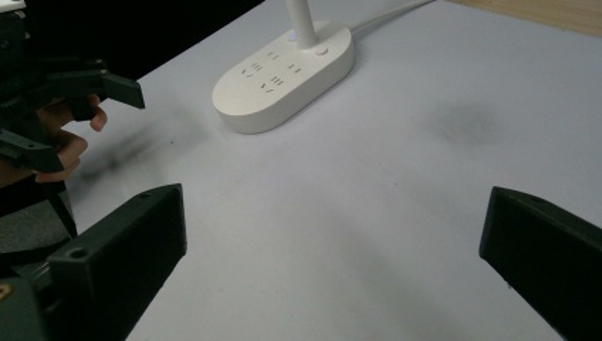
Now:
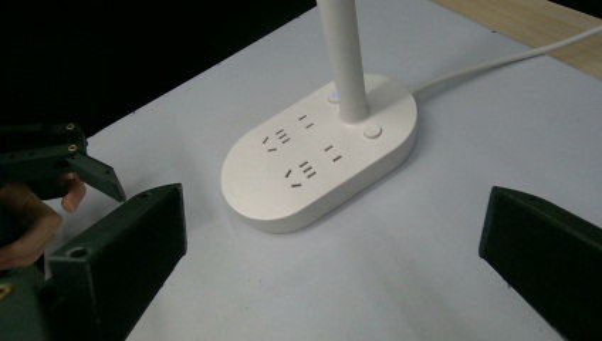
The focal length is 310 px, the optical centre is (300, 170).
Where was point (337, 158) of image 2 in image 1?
[297, 70]
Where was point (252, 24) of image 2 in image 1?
[224, 14]
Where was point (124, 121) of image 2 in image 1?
hidden
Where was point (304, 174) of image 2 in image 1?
[275, 83]
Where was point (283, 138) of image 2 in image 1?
[256, 68]
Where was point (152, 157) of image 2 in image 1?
[151, 110]
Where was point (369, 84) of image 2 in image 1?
[317, 26]
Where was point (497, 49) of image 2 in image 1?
[409, 0]
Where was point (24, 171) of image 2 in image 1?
[66, 84]
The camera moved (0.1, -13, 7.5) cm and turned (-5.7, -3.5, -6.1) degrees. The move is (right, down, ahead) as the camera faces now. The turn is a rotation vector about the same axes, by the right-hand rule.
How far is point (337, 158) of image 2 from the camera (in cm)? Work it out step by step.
Match in image 1: (297, 70)
Lens distortion: small
Corrected for the turn = (297, 70) rotated by (5.7, 3.5, 6.1) degrees = (329, 36)
Shift in y = 36 - 158 = -122 px
Pixels from centre = 36 - 170 = -134 px
Depth = (focal length * move down - pixels from centre * move ahead) / shift = (310 * (-13) - (-134) * 7.5) / (-122) = (-4030 - (-1005)) / (-122) = -3025 / (-122) = 24.8 cm
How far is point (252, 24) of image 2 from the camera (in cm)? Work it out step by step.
Match in image 1: (224, 14)
Lens distortion: small
Corrected for the turn = (224, 14) rotated by (5.7, 3.5, 6.1) degrees = (259, -31)
Shift in y = -31 - 24 = -55 px
Pixels from centre = -31 - 170 = -201 px
Depth = (focal length * move down - pixels from centre * move ahead) / shift = (310 * (-13) - (-201) * 7.5) / (-55) = (-4030 - (-1507.5)) / (-55) = -2522.5 / (-55) = 45.9 cm
